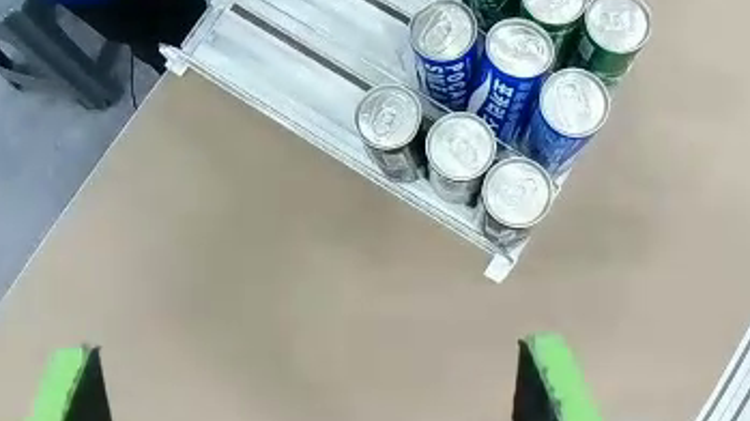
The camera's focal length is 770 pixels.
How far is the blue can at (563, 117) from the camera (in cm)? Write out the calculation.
Real size ≈ 4.5 cm
Endpoints: (540, 99), (589, 137)
Size in pixels = √((589 − 540)² + (137 − 99)²) = 62 px
Depth = focal length × real size / size in pixels = 770 × 4.5 / 62 = 55.9 cm
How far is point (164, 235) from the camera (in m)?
0.709
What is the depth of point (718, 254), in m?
0.620
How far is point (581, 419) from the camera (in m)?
0.112
